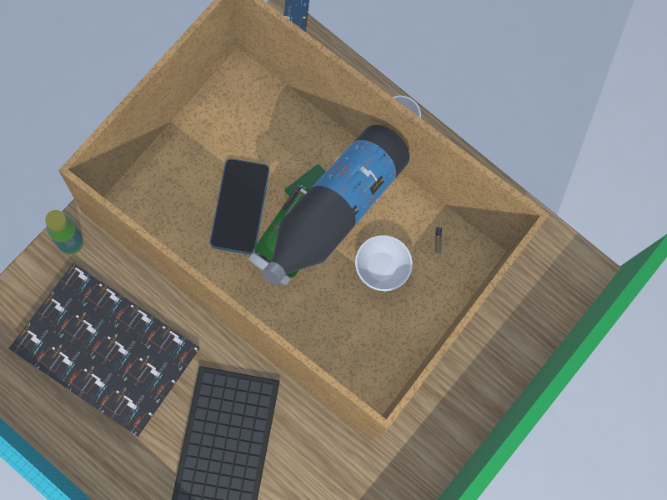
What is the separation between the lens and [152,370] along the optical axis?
5.444 feet

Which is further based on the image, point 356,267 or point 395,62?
point 395,62

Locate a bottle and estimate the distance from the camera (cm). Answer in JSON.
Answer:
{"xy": [337, 202], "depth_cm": 154.9}

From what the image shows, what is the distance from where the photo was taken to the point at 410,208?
1.771 metres

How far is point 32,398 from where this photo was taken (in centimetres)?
165.2

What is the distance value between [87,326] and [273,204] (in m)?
0.362

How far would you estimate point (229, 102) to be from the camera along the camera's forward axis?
179.4 centimetres

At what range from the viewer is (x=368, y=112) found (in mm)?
1666

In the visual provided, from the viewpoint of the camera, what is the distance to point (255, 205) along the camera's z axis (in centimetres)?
174.4

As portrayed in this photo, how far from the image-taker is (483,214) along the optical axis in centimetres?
169.8

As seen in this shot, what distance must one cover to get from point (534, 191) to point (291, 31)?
51.93 inches

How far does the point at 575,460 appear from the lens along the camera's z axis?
260.5 centimetres

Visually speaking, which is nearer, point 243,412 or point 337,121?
point 243,412

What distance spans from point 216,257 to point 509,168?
1264 millimetres

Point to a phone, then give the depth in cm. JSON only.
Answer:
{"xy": [239, 206], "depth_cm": 174.2}

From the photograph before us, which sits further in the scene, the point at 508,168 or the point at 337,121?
the point at 508,168

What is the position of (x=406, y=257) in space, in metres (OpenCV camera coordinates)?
(0.120, 0.013, 1.727)

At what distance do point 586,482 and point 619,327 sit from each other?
15.92 inches

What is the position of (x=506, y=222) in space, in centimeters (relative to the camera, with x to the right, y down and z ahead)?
(27.4, -4.3, 166.4)
